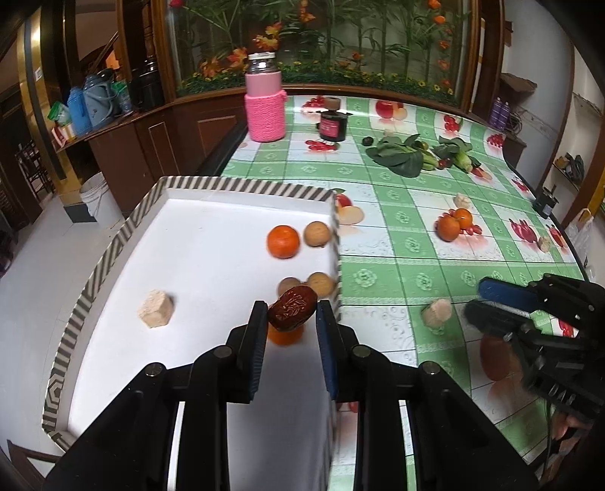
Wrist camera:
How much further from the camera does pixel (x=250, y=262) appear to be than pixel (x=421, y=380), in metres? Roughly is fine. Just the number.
0.17
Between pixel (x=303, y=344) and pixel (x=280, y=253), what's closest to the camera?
pixel (x=303, y=344)
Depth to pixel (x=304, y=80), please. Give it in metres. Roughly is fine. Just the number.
1.04
